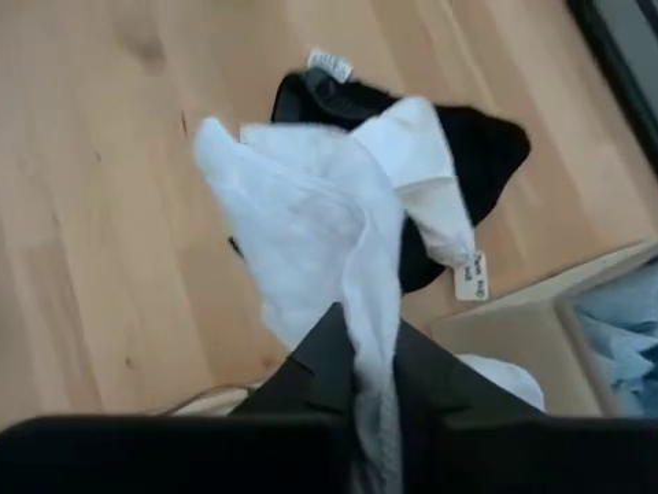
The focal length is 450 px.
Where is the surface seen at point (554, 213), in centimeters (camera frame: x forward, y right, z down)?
(48.3, 24.2, -3.6)

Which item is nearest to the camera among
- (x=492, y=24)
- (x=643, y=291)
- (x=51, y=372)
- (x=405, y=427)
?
(x=405, y=427)

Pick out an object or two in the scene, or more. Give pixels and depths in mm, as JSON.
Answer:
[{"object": "white garment", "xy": [369, 350], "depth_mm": 86}]

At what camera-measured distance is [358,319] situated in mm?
91

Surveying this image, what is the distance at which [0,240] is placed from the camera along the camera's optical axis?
0.39m

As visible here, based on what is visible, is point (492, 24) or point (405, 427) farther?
point (492, 24)

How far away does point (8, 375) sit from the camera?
0.37 m

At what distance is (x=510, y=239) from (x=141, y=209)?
370 millimetres

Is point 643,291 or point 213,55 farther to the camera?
point 213,55

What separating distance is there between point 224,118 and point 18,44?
216mm

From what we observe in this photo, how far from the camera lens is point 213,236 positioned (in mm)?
423

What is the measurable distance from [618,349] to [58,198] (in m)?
0.46

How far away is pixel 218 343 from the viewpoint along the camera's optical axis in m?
0.40

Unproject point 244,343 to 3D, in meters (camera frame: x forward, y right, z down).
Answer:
(0.407, -0.077, 0.088)

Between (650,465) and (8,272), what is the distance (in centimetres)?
46.7

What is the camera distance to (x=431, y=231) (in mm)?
388

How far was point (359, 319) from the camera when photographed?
3.58 inches

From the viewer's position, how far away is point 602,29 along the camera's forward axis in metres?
0.53
